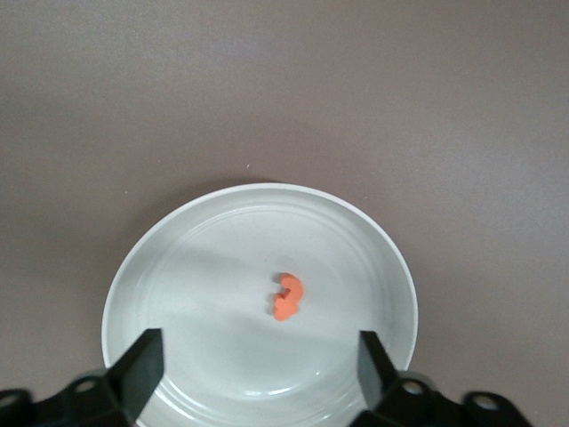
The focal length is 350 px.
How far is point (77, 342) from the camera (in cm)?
22.8
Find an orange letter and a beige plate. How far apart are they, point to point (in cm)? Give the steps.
Orange letter: pixel (288, 297), depth ≈ 22.8 cm
Beige plate: pixel (178, 258), depth ≈ 21.6 cm
Gap in the image plane ≈ 7.5 cm
Depth gap = 22.8 − 21.6 = 1.2 cm
Straight-line distance = √(gap in the image plane² + depth gap²) = √(7.5² + 1.2²) = 7.6 cm
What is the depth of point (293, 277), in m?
0.229
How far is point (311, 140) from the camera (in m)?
0.219
